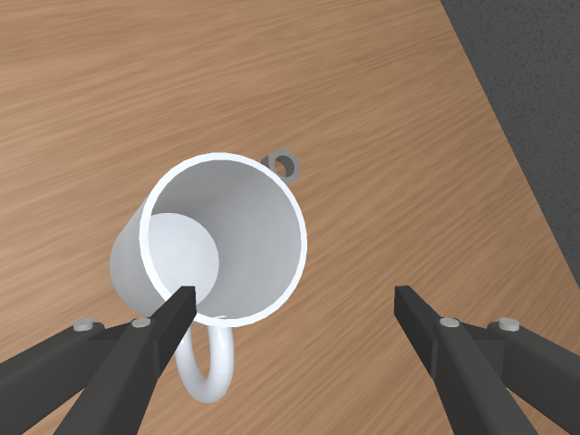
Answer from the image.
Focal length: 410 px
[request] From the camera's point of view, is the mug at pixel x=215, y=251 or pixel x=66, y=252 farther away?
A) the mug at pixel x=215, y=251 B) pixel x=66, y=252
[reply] A) the mug at pixel x=215, y=251
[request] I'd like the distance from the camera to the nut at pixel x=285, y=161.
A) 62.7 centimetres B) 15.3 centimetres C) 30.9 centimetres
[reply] C) 30.9 centimetres
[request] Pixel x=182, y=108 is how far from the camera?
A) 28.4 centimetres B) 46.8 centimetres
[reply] A) 28.4 centimetres
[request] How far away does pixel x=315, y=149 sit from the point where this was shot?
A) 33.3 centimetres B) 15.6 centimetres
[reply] A) 33.3 centimetres
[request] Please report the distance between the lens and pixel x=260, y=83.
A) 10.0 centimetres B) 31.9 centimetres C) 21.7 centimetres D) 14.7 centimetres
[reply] B) 31.9 centimetres
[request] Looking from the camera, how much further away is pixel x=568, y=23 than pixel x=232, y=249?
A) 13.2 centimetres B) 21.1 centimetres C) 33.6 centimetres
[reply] B) 21.1 centimetres
